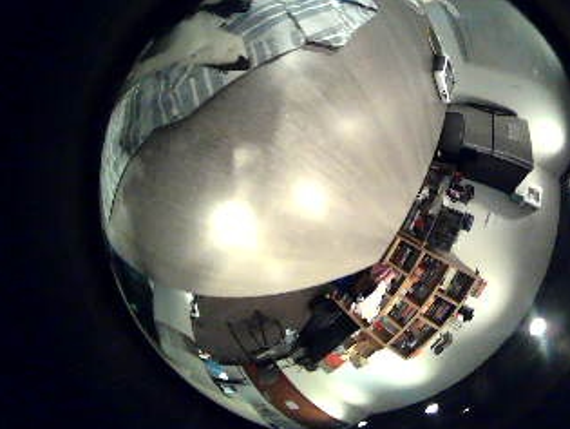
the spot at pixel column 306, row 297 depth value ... 174.2cm.
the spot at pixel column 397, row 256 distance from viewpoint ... 142.9cm.
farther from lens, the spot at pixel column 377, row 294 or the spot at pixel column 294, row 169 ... The spot at pixel column 377, row 294.
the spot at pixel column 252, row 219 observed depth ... 16.8cm.
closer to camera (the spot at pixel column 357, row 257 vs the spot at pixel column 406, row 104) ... The spot at pixel column 406, row 104.
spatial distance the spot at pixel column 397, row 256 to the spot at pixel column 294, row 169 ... 206.2cm.
